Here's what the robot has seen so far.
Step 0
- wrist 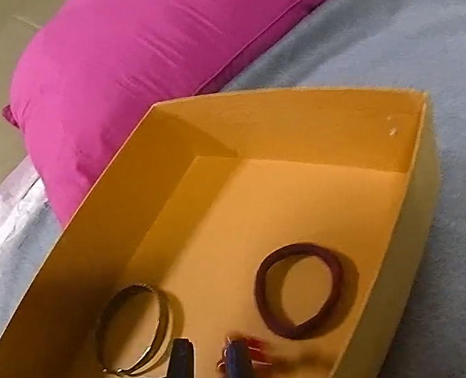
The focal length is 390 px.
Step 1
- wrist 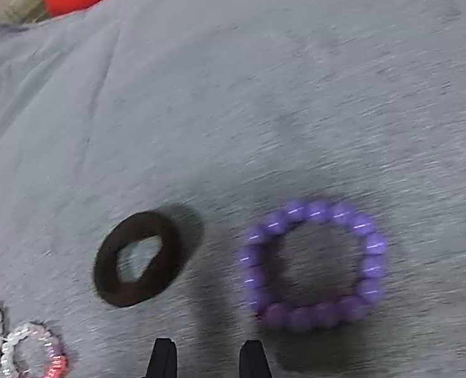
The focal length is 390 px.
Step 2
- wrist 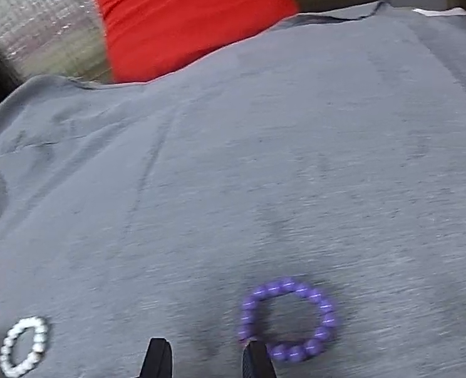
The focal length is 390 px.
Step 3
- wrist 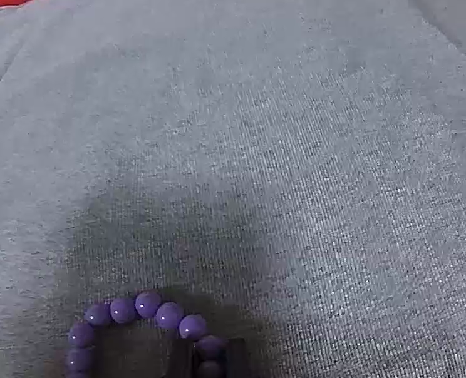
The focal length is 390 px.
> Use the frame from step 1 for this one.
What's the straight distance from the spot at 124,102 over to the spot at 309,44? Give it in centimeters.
13.7
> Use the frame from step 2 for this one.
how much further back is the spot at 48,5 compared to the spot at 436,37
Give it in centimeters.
48.0
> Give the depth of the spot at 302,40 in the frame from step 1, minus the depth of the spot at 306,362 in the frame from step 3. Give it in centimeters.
11.3
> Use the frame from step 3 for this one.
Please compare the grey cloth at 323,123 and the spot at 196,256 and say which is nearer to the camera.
spot at 196,256
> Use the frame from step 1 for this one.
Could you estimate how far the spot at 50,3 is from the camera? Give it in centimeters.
60.3
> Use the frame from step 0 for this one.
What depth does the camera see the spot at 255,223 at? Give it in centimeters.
24.0
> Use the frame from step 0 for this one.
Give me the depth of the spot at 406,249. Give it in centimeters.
14.4
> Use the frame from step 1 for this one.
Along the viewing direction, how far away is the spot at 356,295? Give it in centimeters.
12.9
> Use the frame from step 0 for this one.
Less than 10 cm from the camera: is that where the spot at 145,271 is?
no
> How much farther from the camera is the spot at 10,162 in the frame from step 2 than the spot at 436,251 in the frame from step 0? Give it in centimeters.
38.8
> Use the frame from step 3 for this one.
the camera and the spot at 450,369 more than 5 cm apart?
yes
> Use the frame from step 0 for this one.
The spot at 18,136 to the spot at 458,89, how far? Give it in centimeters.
59.0
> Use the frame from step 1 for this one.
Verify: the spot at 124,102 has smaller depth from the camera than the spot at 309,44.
no
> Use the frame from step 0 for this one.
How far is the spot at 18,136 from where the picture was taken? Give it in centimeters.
54.6
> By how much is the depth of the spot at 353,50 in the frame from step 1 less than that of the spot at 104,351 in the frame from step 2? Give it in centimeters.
4.5
